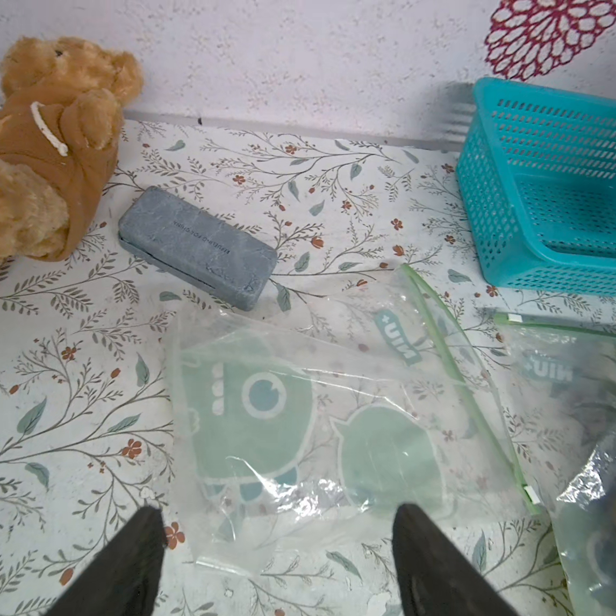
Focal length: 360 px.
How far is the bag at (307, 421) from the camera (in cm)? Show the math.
Physical size ≈ 32.7 cm
Opposite edges: (175, 450), (486, 384)
Apparent size = sqrt((486 - 175)^2 + (450 - 384)^2) = 318 px
Distance from the camera = focal length * physical size / apparent size = 360 * 32.7 / 318 = 37.0 cm
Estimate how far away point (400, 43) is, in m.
0.455
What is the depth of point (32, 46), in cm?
34.3
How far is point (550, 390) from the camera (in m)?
0.401
